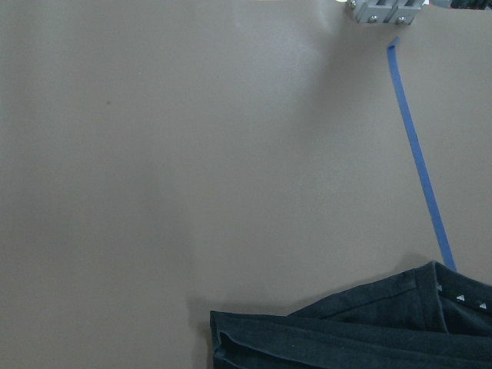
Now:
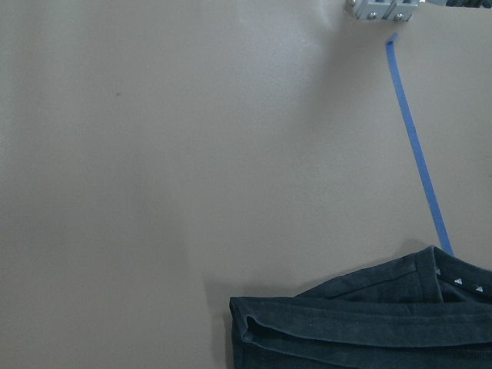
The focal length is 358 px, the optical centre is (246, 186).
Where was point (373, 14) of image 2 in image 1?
[374, 18]
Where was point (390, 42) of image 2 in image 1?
[392, 46]
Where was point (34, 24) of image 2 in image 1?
[22, 31]
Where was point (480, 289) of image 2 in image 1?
[484, 306]
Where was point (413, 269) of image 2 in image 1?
[414, 286]
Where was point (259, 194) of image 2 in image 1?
[253, 207]
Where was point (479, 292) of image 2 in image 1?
[482, 309]
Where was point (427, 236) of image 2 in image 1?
[428, 250]
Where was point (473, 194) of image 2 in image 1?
[477, 206]
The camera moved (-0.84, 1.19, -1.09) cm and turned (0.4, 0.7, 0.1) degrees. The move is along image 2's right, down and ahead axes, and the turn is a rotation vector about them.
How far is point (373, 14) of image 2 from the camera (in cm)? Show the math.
Same point in image 1: (374, 18)
Lens distortion: small
Corrected for the turn = (374, 18) rotated by (-0.4, -0.7, -0.1) degrees = (368, 22)
Parallax in y = 22 - 14 = 8 px, too small to triangulate
Estimated depth ~ 38.0 cm
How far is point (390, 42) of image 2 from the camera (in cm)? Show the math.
Same point in image 1: (392, 46)
Lens distortion: small
Corrected for the turn = (392, 46) rotated by (-0.4, -0.7, -0.1) degrees = (386, 49)
Parallax in y = 49 - 42 = 7 px, too small to triangulate
Estimated depth ~ 38.8 cm
